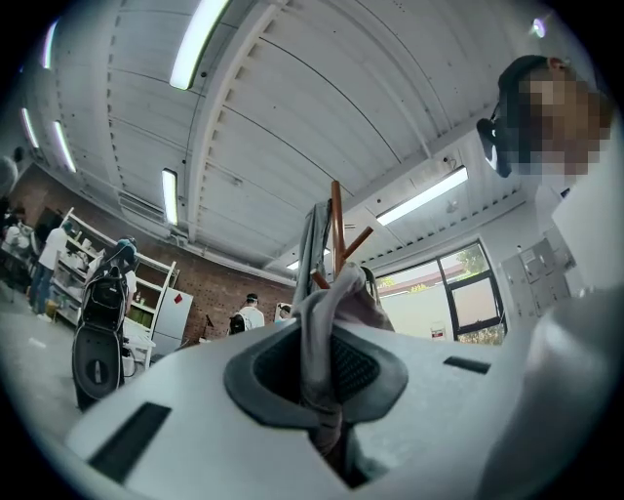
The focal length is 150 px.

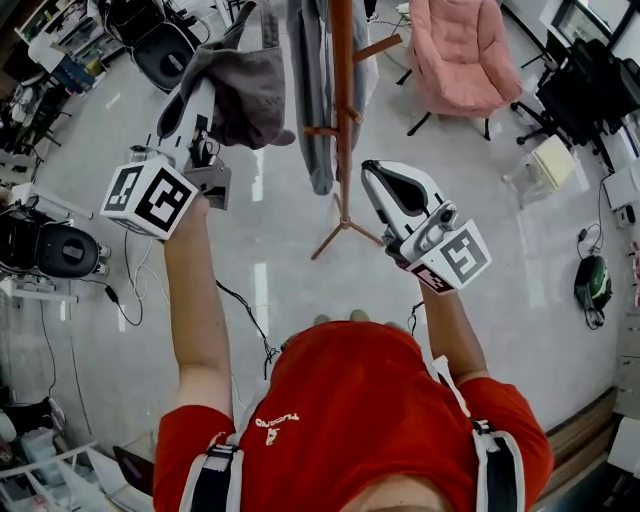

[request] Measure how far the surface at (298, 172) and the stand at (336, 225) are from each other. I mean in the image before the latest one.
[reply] About 1.59 metres.
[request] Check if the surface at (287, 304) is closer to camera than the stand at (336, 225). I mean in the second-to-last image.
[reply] No.
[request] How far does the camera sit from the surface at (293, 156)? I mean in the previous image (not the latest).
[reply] About 1.53 metres.
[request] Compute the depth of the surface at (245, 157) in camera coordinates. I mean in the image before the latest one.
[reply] About 1.53 metres.
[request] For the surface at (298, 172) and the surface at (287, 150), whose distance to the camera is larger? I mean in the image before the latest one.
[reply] The surface at (298, 172).
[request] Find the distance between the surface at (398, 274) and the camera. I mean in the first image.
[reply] About 3.20 metres.
